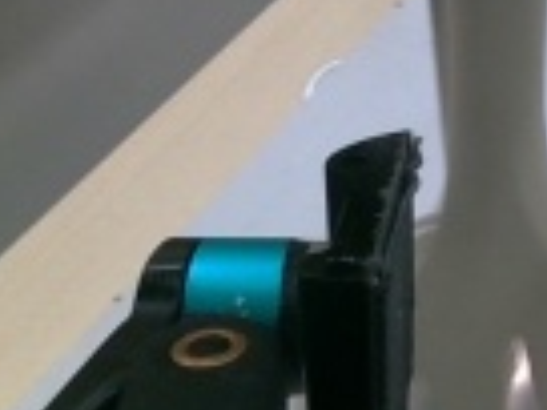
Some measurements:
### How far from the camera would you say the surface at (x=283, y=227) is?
38.2 centimeters.

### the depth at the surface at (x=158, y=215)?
40.5 centimeters.

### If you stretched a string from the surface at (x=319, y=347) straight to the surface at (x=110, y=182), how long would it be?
36.3 centimeters.

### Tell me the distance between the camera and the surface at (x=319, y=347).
7.8 centimeters.

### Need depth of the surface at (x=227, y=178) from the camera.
40.8 centimeters.

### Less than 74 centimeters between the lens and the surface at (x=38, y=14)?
No.

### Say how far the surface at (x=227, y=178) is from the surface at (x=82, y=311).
8.3 centimeters.

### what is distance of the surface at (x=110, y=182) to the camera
43.2 centimeters.

